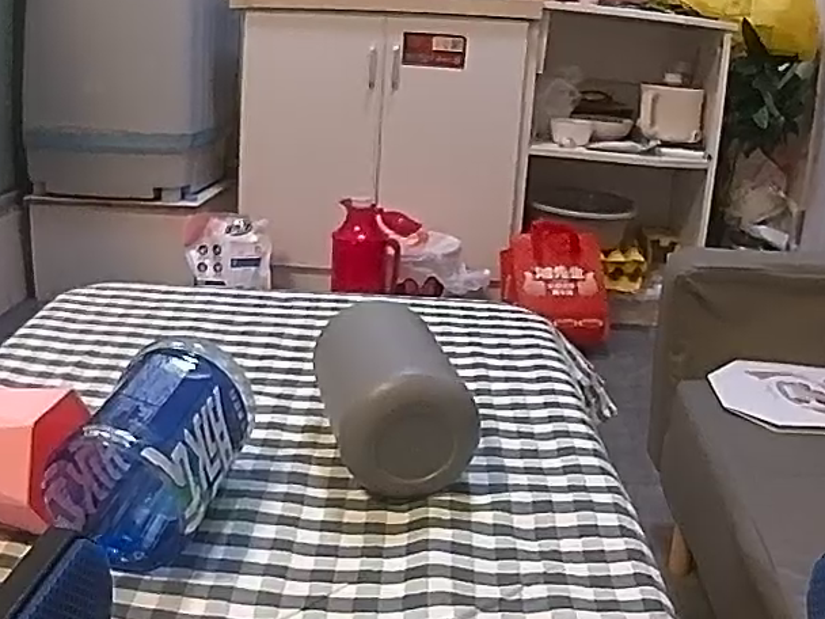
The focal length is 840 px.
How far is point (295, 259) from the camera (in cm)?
211.5
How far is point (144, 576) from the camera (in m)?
0.328
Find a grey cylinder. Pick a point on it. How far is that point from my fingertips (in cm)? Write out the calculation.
Where the fingertips would meet: pixel (472, 529), depth: about 12.9 cm
Grey cylinder: pixel (400, 411), depth: about 38.9 cm
Forward = object depth - fingertip depth = 38.9 - 12.9 = 26.0 cm
Right of the fingertips: about -3.1 cm
Down from the fingertips: about 1.7 cm
Straight-line distance = sqrt(forward^2 + right^2 + down^2) = sqrt(26.0^2 + (-3.1)^2 + 1.7^2) = 26.2 cm
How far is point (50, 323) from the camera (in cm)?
58.1
